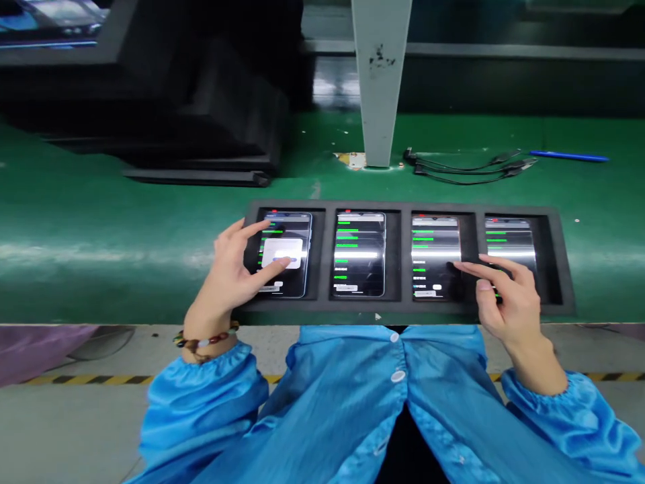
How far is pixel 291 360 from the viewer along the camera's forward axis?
498mm

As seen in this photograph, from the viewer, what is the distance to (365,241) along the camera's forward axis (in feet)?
1.038

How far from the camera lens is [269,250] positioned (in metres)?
0.357

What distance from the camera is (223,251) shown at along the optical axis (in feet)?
1.072

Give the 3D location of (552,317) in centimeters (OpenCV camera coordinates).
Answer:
(34.5, 15.4, 23.9)

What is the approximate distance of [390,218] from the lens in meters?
0.323

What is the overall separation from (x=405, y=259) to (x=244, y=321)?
0.275 meters

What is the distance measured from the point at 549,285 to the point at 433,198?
258 millimetres

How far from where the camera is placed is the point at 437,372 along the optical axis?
253mm

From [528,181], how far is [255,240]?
0.483 metres

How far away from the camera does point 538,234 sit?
0.254 meters

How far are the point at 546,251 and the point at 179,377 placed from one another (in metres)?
0.543

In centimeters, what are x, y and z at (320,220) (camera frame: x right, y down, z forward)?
(-0.1, -4.7, 35.4)

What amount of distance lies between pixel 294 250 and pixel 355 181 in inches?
7.35

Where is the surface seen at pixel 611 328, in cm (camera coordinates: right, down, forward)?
(139.5, 57.7, 69.0)

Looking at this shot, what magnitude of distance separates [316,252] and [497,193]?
342 millimetres

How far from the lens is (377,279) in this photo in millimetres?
301

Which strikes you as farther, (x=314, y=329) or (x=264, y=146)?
(x=314, y=329)

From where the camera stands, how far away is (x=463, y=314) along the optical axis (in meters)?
0.268
